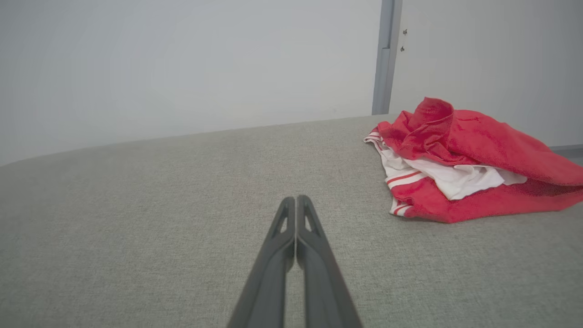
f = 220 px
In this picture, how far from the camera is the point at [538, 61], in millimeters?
About 636 mm from the camera.
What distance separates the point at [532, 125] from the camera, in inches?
Its depth is about 29.5 in.
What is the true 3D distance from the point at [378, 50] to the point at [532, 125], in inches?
roughly 25.9 in
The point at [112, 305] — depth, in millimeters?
About 186 mm from the camera.
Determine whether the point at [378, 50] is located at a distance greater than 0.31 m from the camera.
yes
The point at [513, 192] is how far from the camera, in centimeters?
The point at [513, 192] sits about 22.5 cm away.
